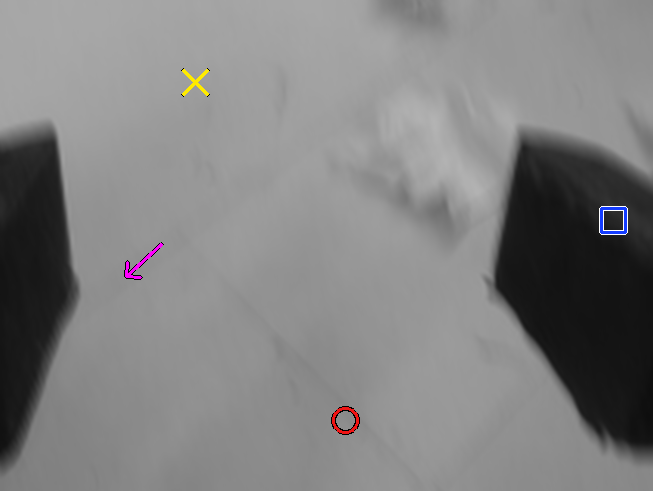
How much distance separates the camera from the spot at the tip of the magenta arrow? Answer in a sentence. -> The spot at the tip of the magenta arrow is at a depth of 17.8 centimetres.
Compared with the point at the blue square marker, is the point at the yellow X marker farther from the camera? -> yes
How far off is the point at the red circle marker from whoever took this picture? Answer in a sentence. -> The point at the red circle marker is at a depth of 16.6 centimetres.
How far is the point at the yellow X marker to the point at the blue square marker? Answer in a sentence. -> Taking depth into account, the point at the yellow X marker and the point at the blue square marker are 15.4 centimetres apart.
